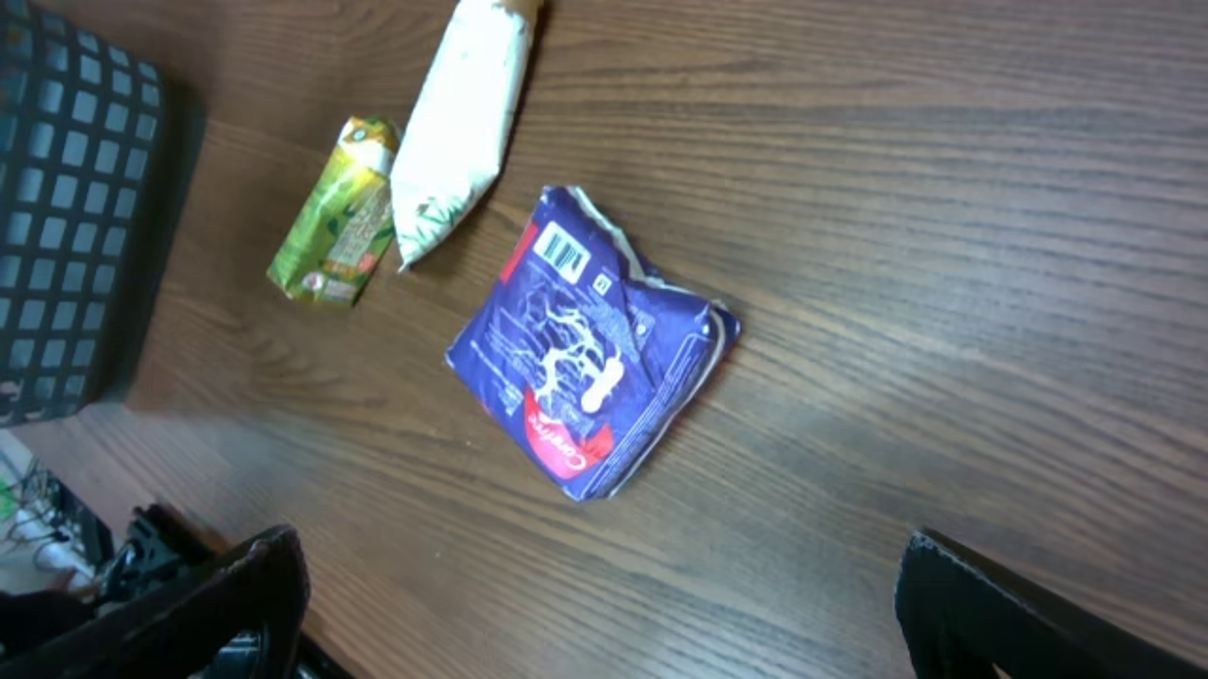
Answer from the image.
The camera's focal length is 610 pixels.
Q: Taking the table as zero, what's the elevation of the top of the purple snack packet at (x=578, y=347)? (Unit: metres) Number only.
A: 0.065
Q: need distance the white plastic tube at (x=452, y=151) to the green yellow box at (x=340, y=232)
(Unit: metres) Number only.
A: 0.102
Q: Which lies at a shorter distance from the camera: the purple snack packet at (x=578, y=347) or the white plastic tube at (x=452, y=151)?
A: purple snack packet
